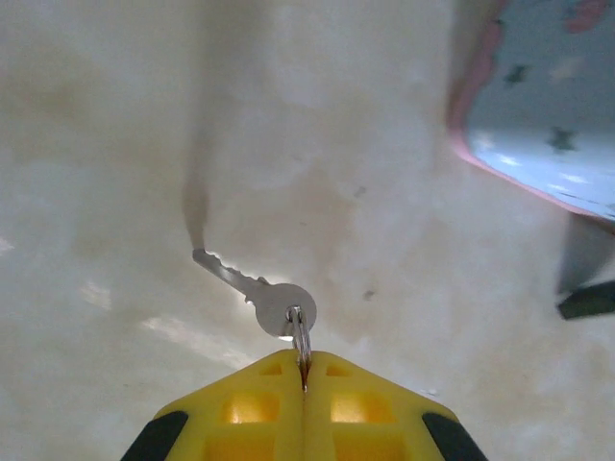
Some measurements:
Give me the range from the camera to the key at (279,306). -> Estimated at 119 mm.
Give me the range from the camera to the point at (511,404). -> Estimated at 170 mm.
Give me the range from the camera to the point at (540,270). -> Estimated at 151 mm.
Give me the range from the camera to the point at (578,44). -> Estimated at 82 mm.
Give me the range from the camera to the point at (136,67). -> Estimated at 93 mm.
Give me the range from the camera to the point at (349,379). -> Estimated at 75 mm.
